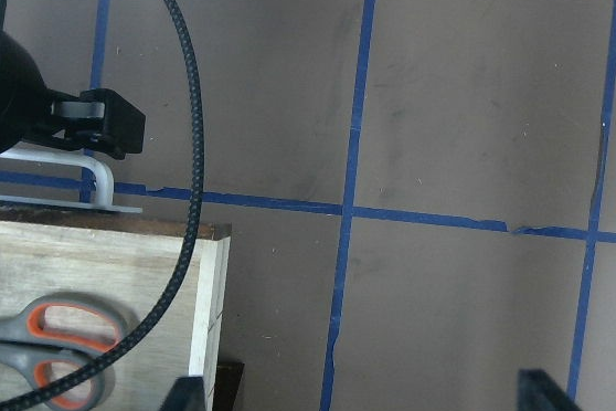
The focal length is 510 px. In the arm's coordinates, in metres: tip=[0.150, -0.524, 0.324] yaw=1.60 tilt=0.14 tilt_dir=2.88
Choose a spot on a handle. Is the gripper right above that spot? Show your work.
Handle: at (28, 327)
Going straight down, the gripper lands at: (320, 262)
Error right in the picture ≈ -0.210 m
Error up in the picture ≈ -0.026 m
Picture right, in the arm's axes = (cos(yaw), sin(yaw)) = (cos(1.60), sin(1.60)) = (-0.029, 1.000)
Picture up, in the arm's axes = (-sin(yaw), cos(yaw)) = (-1.000, -0.029)
Move = error right × picture right + error up × picture up = -0.210 × (-0.029, 1.000) + (-0.026) × (-1.000, -0.029) = (0.032, -0.209) m
Goal = tip + move = (0.150, -0.524) + (0.032, -0.209) = (0.182, -0.733) m
Length of the move = √(0.032² + (-0.209)²) = 0.211 m
Lined up (within 0.02 m)? 0.211 ≥ 0.02, so no
